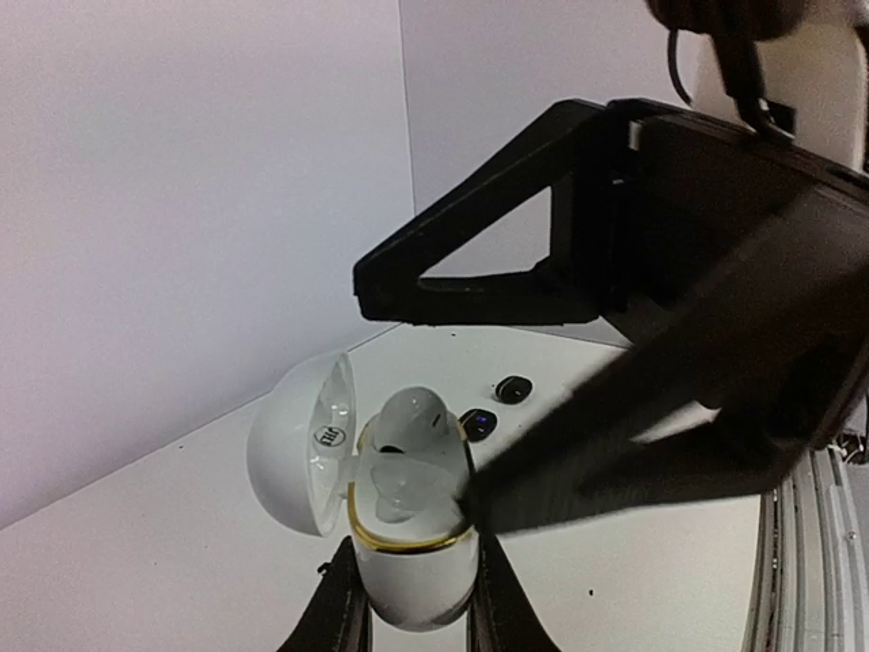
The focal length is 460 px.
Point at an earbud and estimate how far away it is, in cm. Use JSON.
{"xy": [412, 421], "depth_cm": 9.2}
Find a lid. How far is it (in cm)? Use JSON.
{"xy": [300, 442], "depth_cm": 7.3}
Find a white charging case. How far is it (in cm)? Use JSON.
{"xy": [414, 544], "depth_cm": 6.2}
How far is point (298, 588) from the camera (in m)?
0.354
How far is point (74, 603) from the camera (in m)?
0.300
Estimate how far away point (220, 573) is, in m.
0.365
